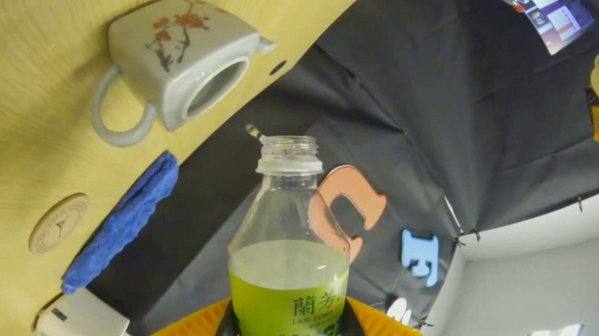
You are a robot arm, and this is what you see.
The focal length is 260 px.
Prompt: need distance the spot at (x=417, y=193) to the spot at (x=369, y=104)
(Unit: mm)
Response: Approx. 526 millimetres.

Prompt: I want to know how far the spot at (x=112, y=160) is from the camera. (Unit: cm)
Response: Approx. 23.2 centimetres.

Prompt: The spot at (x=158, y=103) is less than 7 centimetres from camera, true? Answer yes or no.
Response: No.

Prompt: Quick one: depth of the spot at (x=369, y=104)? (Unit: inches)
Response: Approx. 41.5 inches.

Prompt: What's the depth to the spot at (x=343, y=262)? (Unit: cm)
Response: Approx. 10.9 centimetres.

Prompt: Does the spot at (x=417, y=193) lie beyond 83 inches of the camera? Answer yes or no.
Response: No.

